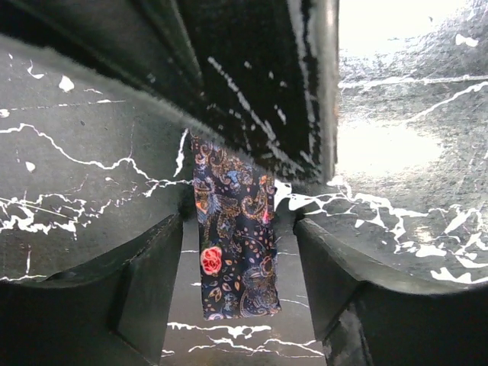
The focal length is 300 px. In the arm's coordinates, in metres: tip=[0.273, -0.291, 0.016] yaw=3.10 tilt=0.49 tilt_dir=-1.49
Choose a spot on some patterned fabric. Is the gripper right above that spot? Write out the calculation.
Patterned fabric: pixel (234, 194)
Where the gripper would land: (241, 224)
Error right in the picture: about -0.002 m
Error up in the picture: about 0.022 m
Picture right, in the arm's axes = (cos(yaw), sin(yaw)) = (cos(3.10), sin(3.10)) = (-0.999, 0.042)
Picture up, in the arm's axes = (-sin(yaw), cos(yaw)) = (-0.042, -0.999)
Move = error right * picture right + error up * picture up = -0.002 * (-0.999, 0.042) + 0.022 * (-0.042, -0.999) = (0.001, -0.022) m
Goal = tip + move = (0.273, -0.291) + (0.001, -0.022) = (0.274, -0.313) m
Distance to move = sqrt(0.001^2 + (-0.022)^2) = 0.022 m
Lined up (within 0.02 m)? 0.022 >= 0.02, so no
